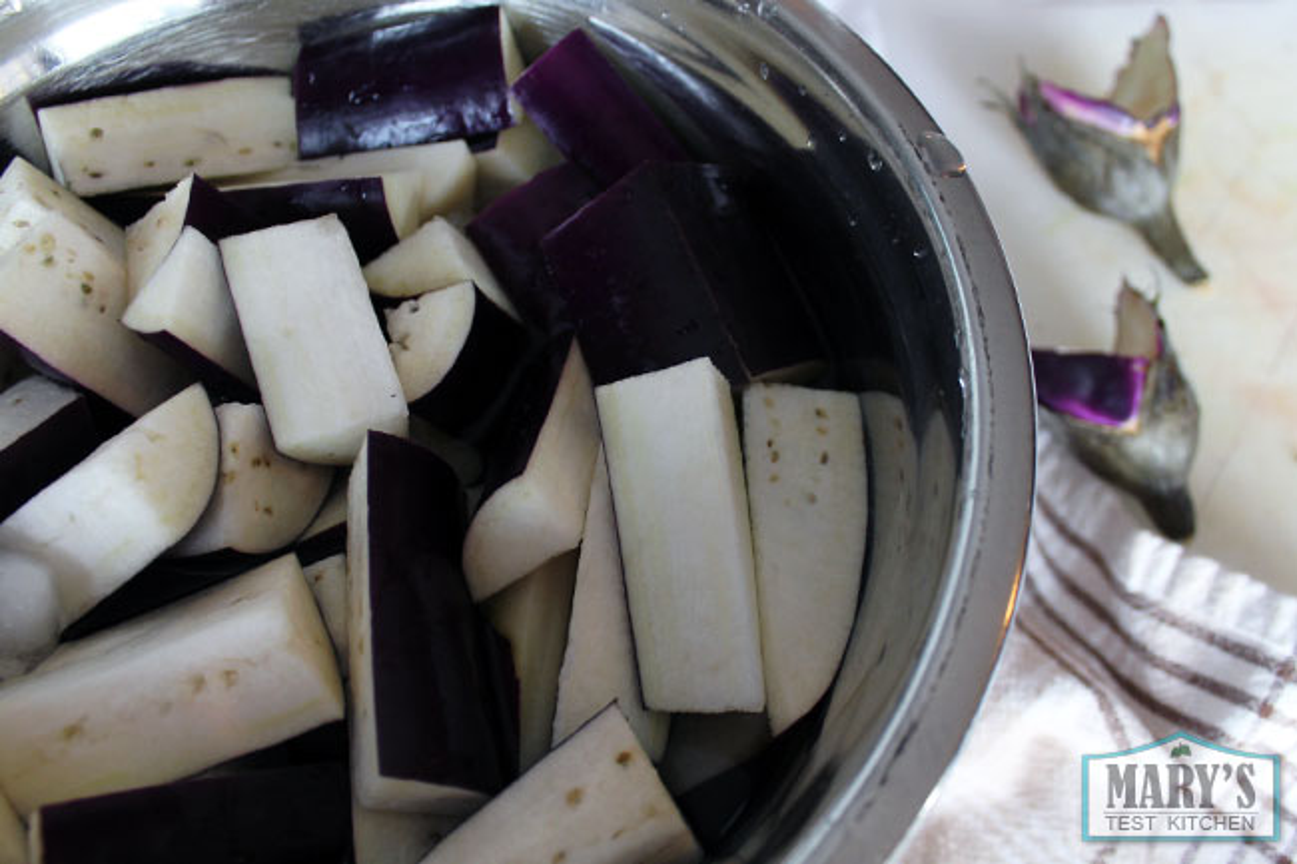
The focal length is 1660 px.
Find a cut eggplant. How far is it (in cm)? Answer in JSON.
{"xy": [420, 645], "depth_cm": 30.2}
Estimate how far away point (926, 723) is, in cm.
27.5
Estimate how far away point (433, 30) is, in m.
0.36
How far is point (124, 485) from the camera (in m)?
0.31
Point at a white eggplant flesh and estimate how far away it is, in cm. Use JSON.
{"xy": [683, 537], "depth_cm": 31.6}
